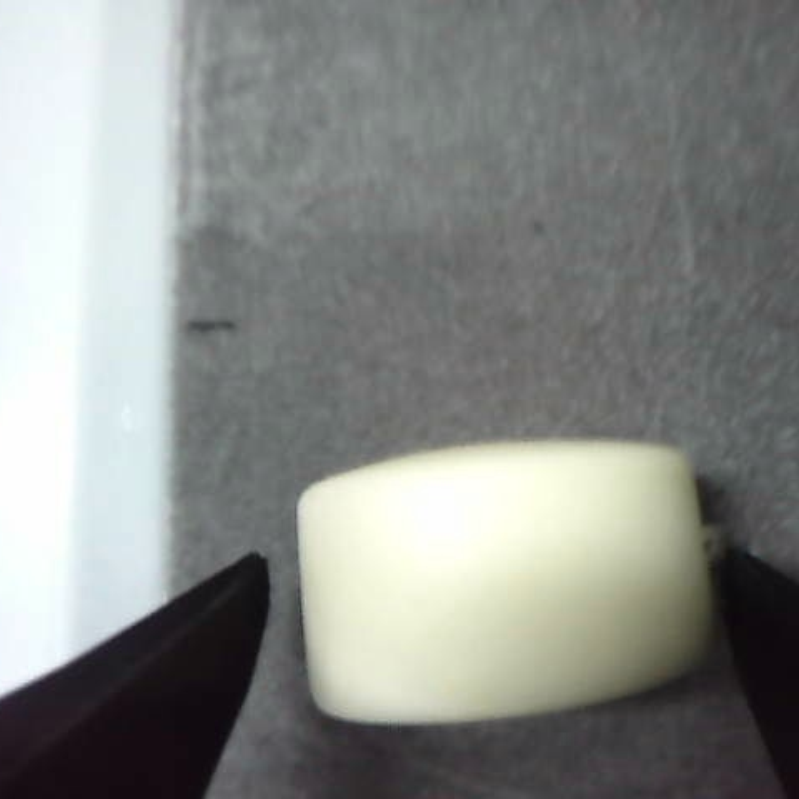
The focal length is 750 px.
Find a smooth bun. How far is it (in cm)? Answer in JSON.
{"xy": [506, 576], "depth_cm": 9.4}
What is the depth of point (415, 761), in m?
0.126
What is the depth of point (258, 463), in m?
0.137
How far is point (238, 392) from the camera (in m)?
0.140
